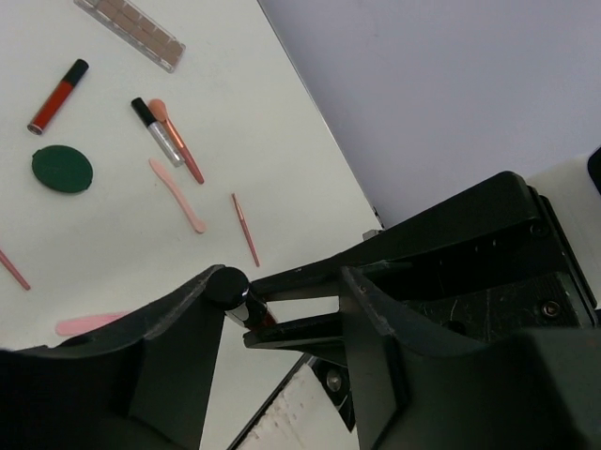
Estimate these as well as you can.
<question>Depth estimate for the brown palette @ (x=131, y=33), please. In cm, please. Answer in JSON.</question>
<answer>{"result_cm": 44.9}</answer>
<question>Can you tell how far the pink spatula @ (x=178, y=194) is from the camera in cm? Answer in JSON.</question>
<answer>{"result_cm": 43.7}</answer>
<question>Determine whether the thin red pencil @ (x=246, y=230) is positioned at a distance of less than 20 cm from the camera. Answer in JSON.</question>
<answer>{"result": false}</answer>
<question>In this picture, how far from the camera is the dark-green compact @ (x=62, y=169) in cm? Answer in JSON.</question>
<answer>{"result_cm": 35.2}</answer>
<question>Less than 17 cm between the lens and the red gloss @ (x=58, y=94)? Answer in JSON.</question>
<answer>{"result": false}</answer>
<question>Determine whether point (x=30, y=44) is positioned farther from the camera than point (x=280, y=99). Answer in JSON.</question>
<answer>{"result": false}</answer>
<question>What distance is point (x=175, y=155) from the camera at in cm? Answer in JSON.</question>
<answer>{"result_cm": 44.4}</answer>
<question>Between point (x=103, y=17) and point (x=23, y=58), which is nearer the lens? Answer in JSON.</question>
<answer>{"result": "point (x=23, y=58)"}</answer>
